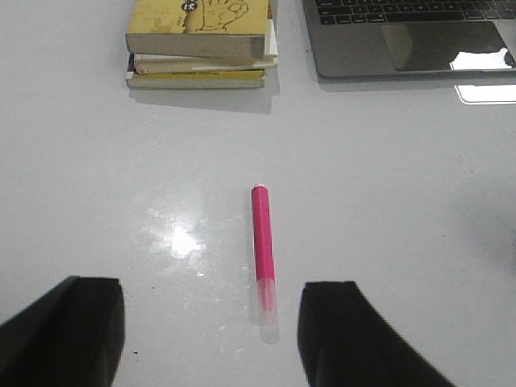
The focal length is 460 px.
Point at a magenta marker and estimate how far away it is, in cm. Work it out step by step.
Position in the image: (263, 233)
Endpoints: (259, 185), (268, 325)
Size in the image = √((268 − 259)² + (325 − 185)²) = 140 px
True size ≈ 12.6 cm
Depth = focal length × true size ÷ size in the image = 460 × 12.6 ÷ 140 = 41.4 cm
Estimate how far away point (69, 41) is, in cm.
57.5
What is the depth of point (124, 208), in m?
0.435
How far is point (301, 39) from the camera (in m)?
0.569
